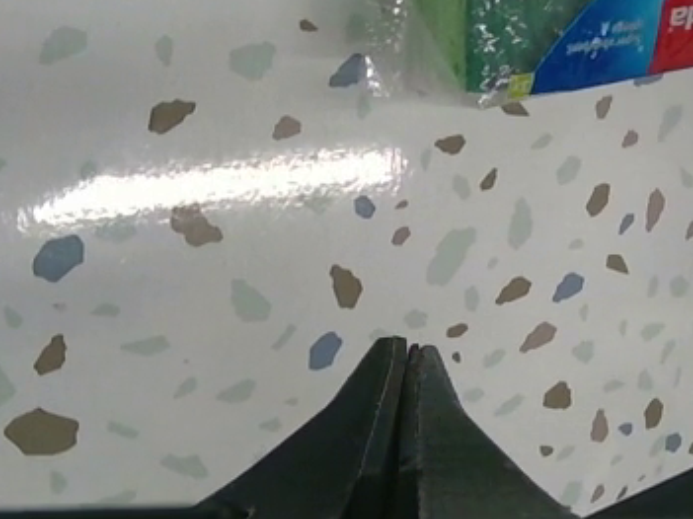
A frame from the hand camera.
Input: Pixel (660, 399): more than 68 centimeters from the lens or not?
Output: No.
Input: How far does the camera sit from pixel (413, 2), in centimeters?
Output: 22.2 centimeters.
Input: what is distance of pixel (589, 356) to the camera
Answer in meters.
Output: 0.363 meters.
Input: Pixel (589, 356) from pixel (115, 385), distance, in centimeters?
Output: 21.6 centimeters.
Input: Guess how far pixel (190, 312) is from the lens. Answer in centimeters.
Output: 26.4 centimeters.
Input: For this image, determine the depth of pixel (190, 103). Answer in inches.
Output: 9.5 inches.
